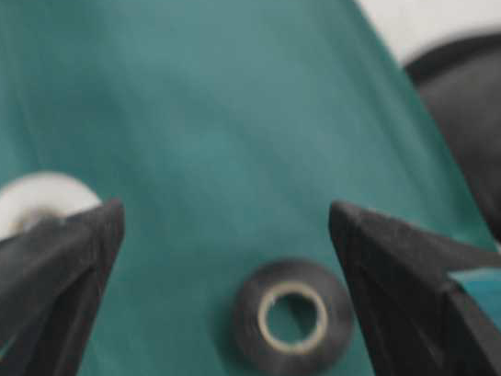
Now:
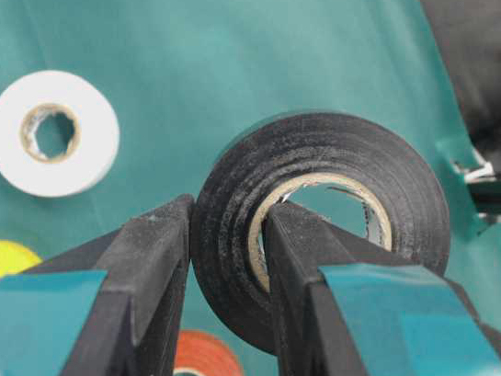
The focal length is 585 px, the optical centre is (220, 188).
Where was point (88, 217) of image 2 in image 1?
hidden
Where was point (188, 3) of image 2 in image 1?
[188, 107]
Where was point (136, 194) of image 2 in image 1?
[132, 303]
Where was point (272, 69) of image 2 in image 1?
[275, 168]
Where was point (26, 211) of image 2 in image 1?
hidden
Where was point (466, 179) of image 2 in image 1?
hidden
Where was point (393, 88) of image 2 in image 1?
[403, 184]
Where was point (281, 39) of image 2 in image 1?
[283, 138]
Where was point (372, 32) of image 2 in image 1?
[376, 129]
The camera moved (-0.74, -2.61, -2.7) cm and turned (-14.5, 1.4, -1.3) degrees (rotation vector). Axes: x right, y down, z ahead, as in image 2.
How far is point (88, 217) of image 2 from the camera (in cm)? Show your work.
Same point in image 1: hidden, so can't triangulate
Depth by eye ≈ 37.9 cm
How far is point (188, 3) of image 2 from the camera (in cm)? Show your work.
Same point in image 1: (188, 107)
Lens distortion: small
Corrected for the turn = (188, 107) rotated by (14.5, -1.4, 1.3) degrees = (175, -54)
Shift in y = -54 - 3 = -57 px
Pixels from centre = -54 - 188 = -242 px
Depth = (focal length · move down - pixels from centre · move ahead) / shift = (585 · (-2.61) - (-242) · (-2.7)) / (-57) = (-1526.85 - 653.4) / (-57) = -2180.25 / (-57) = 38.2 cm
